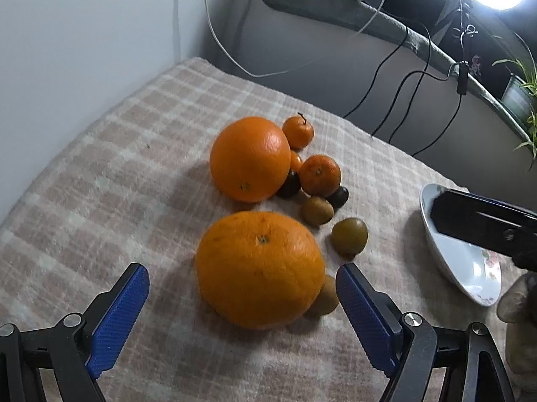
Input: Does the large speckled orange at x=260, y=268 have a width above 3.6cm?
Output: yes
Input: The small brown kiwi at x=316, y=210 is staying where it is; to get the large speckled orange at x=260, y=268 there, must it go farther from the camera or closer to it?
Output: farther
